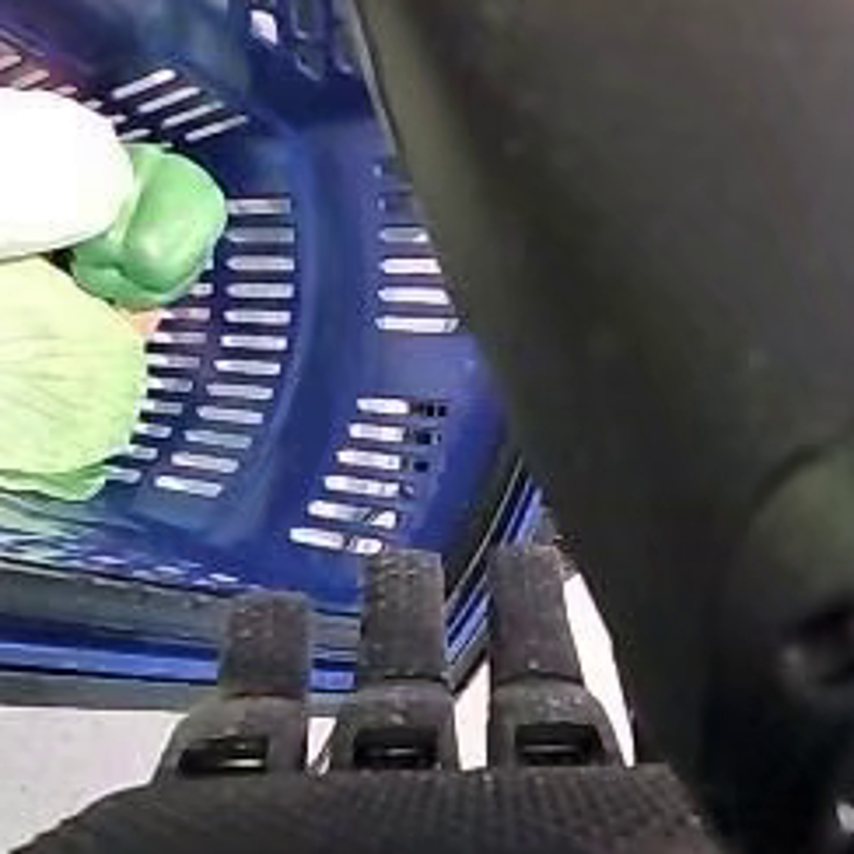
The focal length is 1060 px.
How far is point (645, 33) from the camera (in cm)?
6.9
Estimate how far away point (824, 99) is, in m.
0.066
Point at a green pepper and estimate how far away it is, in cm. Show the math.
Location: (148, 222)
Opposite edges: (113, 306), (192, 162)
Span in the image = √((192 - 113)² + (306 - 162)²) = 164 px
Real span ≈ 8.3 cm
Depth = focal length × real span / span in the image = 1060 × 8.3 / 164 = 53.6 cm
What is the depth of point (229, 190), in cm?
56.1
